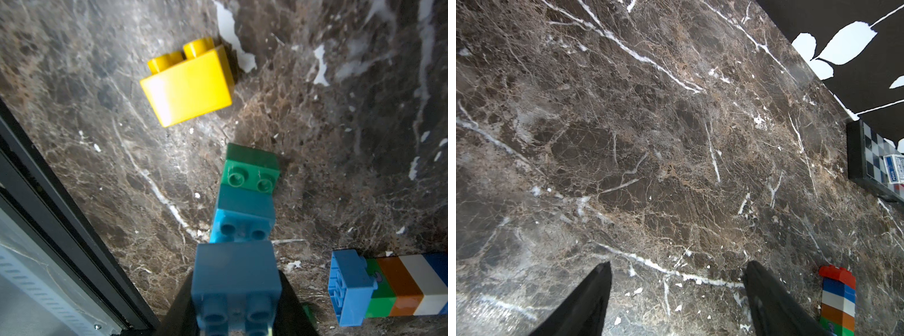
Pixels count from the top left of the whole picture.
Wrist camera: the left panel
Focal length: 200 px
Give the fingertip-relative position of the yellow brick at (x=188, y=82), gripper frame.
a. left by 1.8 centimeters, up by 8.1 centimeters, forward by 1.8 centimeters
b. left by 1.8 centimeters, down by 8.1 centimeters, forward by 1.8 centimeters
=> a
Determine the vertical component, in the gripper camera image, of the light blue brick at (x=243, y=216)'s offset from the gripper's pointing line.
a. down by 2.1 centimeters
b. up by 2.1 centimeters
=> b
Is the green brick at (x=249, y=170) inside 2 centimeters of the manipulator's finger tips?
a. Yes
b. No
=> b
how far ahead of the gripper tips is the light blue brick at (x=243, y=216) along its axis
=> 1.7 centimeters
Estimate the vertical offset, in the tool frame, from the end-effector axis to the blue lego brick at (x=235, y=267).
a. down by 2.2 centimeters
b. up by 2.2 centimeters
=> b
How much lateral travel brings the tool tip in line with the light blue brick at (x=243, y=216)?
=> right by 0.4 centimeters
